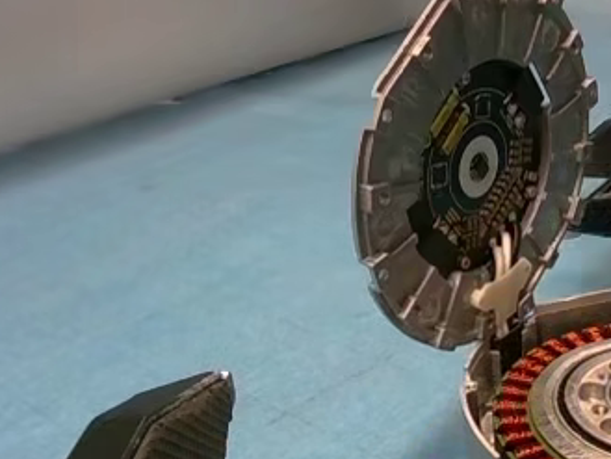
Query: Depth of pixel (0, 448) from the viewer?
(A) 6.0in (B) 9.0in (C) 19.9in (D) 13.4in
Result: B
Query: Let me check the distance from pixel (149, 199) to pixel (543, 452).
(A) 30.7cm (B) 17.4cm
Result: A
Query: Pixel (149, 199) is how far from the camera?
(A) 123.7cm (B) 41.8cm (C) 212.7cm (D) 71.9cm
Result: B
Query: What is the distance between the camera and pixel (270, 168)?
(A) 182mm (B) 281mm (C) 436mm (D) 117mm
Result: C
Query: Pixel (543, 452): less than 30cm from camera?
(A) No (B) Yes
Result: B
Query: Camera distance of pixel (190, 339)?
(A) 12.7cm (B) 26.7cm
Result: B
